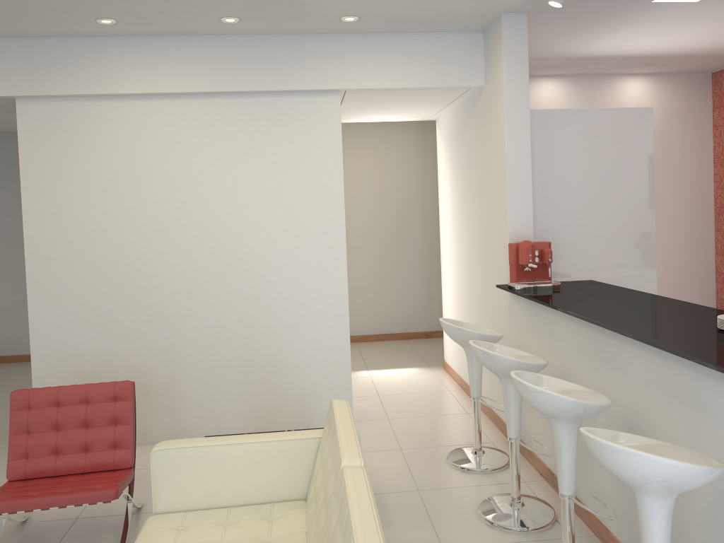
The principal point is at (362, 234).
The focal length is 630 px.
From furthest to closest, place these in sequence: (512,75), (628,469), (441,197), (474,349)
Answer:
(441,197), (512,75), (474,349), (628,469)

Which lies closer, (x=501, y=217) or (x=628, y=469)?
(x=628, y=469)

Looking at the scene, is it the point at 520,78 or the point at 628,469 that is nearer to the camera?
the point at 628,469

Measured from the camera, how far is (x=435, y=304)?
8669 millimetres

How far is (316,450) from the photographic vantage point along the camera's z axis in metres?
2.94

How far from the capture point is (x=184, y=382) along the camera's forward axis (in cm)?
498

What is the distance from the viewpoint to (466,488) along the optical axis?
3987 mm

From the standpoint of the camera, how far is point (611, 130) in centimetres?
485

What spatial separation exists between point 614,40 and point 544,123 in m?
1.35

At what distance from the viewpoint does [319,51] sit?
193 inches

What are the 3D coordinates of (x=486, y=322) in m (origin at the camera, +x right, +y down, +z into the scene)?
(1.05, 0.75, 5.30)

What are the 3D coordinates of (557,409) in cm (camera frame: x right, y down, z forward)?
(84, 76, 270)

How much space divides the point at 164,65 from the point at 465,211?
2888mm

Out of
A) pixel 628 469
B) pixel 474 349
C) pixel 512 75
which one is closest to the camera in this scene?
pixel 628 469

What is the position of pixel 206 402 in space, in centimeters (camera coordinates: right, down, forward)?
(-124, 135, 501)

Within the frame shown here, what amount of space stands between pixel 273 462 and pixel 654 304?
222 centimetres

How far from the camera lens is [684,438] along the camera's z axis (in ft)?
8.35

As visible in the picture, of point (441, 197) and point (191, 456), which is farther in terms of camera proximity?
point (441, 197)

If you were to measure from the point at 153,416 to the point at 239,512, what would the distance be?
7.84 ft

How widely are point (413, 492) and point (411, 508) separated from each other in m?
0.21

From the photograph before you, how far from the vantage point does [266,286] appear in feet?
16.5

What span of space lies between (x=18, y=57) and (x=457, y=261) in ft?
13.6

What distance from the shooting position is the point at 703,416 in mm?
2415
